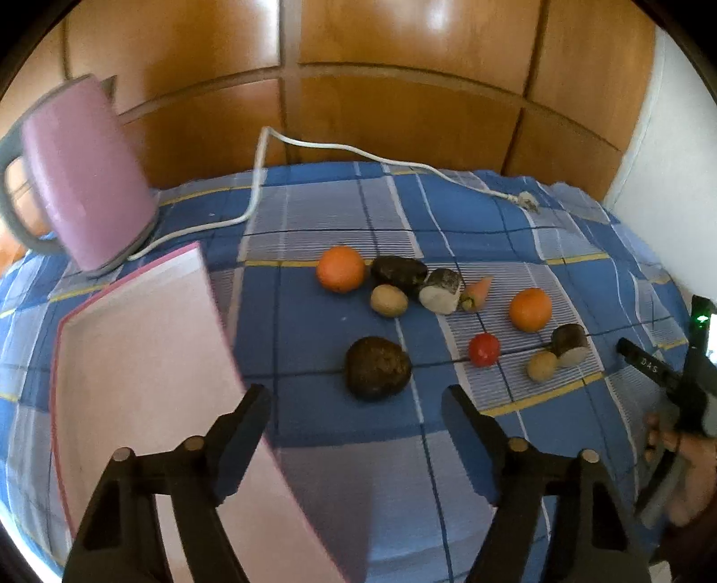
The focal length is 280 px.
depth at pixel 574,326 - 187 mm.
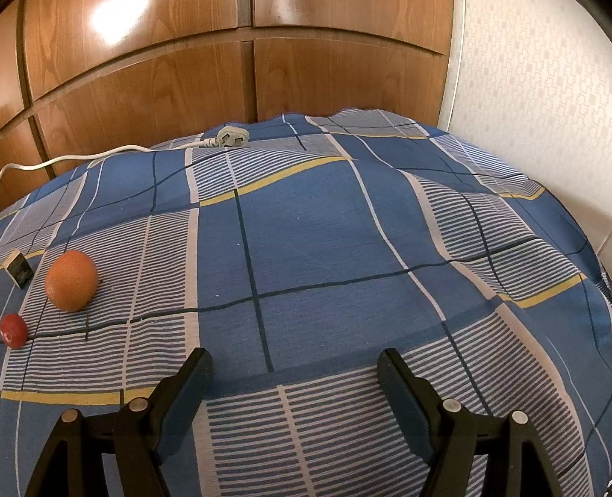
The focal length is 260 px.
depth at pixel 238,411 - 93 mm.
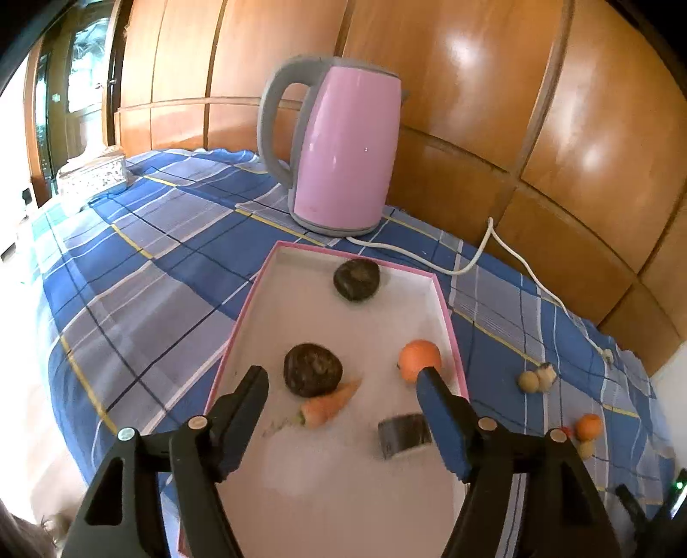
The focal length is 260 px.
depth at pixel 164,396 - 163 mm.
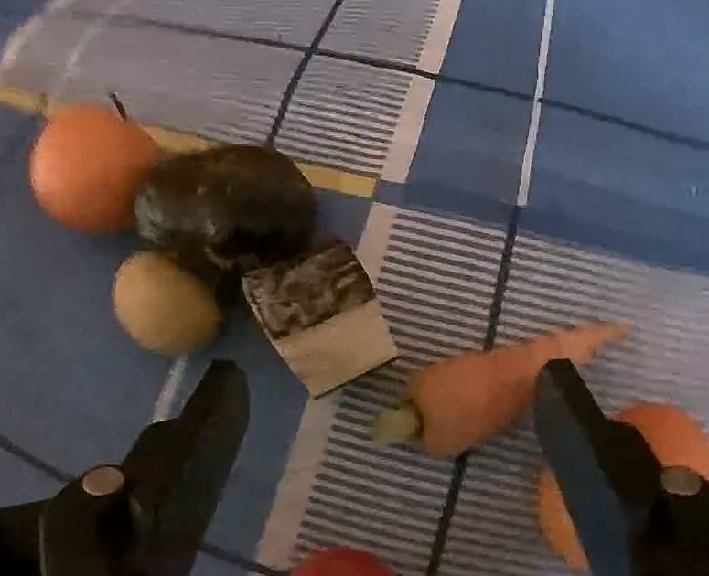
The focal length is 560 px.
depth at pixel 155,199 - 130 mm.
